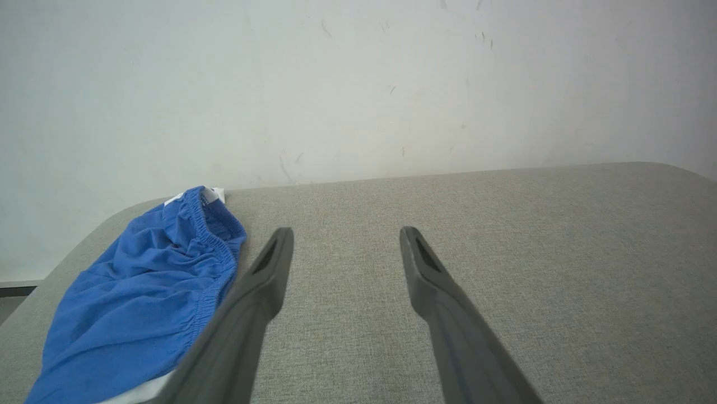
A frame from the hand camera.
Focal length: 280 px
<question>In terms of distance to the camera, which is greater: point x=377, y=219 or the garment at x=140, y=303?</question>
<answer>Farther: point x=377, y=219</answer>
